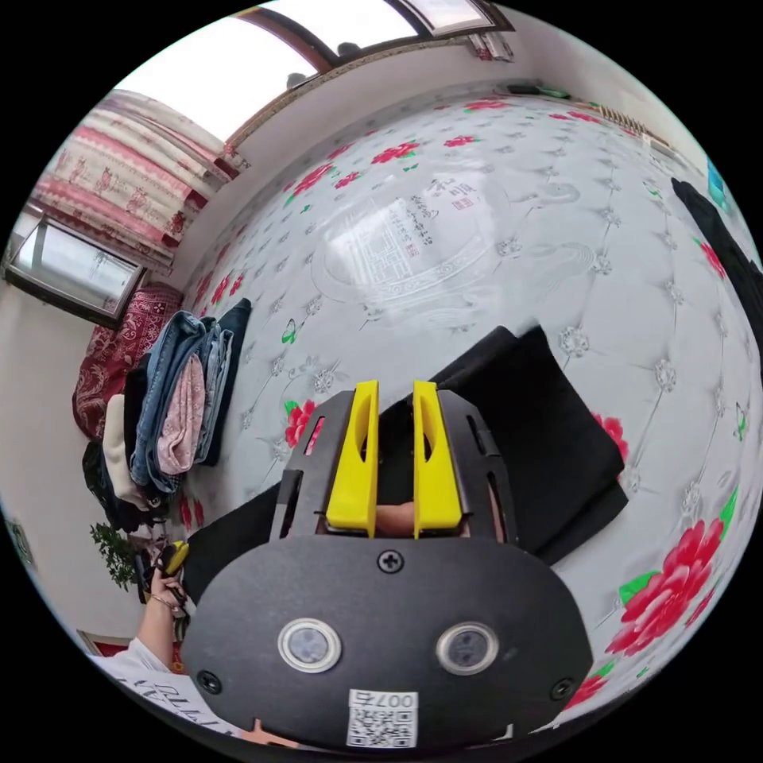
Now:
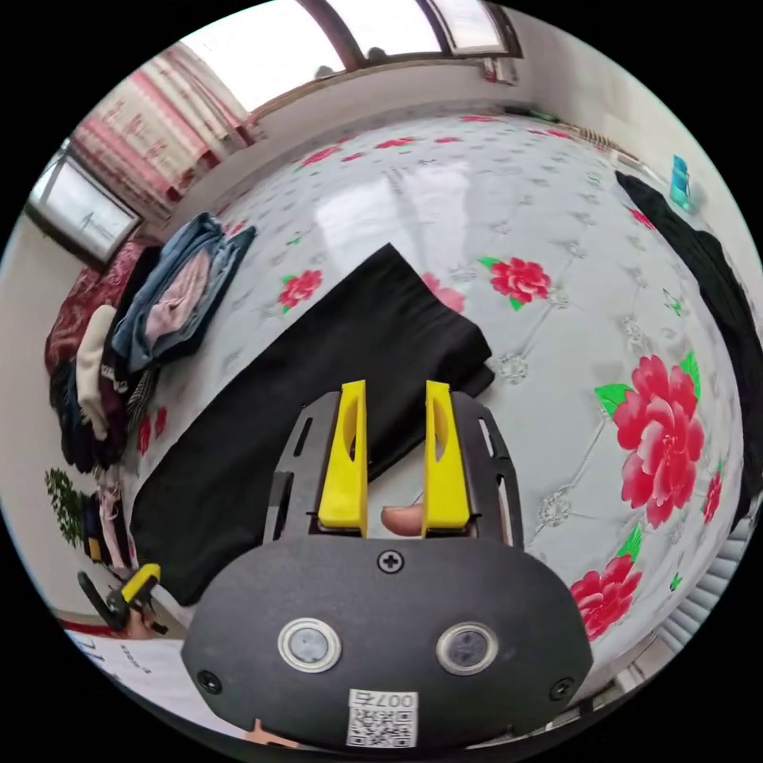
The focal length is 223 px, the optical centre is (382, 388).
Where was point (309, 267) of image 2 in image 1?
[316, 394]
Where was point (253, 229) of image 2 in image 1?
[245, 302]
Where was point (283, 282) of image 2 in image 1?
[289, 410]
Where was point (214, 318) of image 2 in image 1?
[226, 427]
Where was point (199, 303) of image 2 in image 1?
[205, 419]
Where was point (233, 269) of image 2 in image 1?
[233, 361]
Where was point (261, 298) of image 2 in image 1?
[270, 426]
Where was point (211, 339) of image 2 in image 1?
[228, 457]
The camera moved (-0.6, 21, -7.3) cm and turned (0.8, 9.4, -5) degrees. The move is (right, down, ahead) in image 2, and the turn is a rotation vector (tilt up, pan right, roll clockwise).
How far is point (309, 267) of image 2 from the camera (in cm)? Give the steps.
Match in image 1: (316, 394)
Lens distortion: too large to triangulate
Depth ≈ 34.0 cm
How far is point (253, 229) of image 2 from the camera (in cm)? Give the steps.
Match in image 1: (245, 302)
Lens distortion: too large to triangulate
Depth ≈ 45.4 cm
